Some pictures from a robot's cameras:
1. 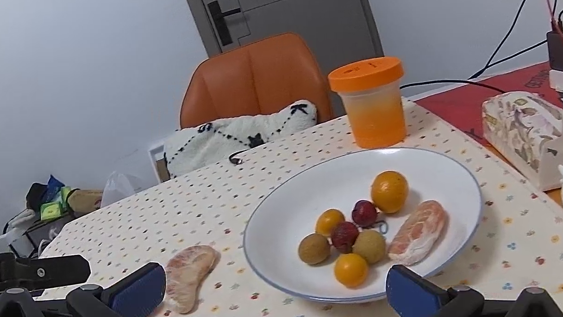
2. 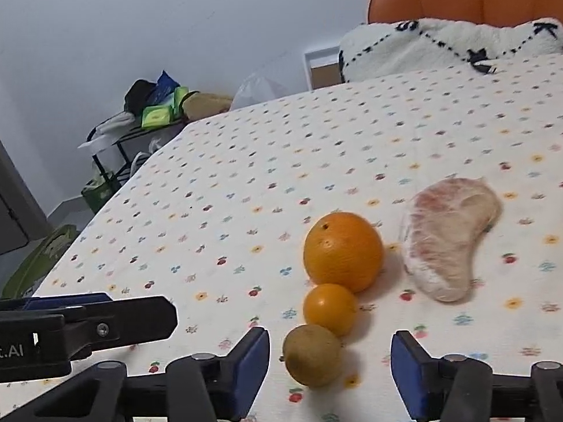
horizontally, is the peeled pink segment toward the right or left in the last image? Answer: right
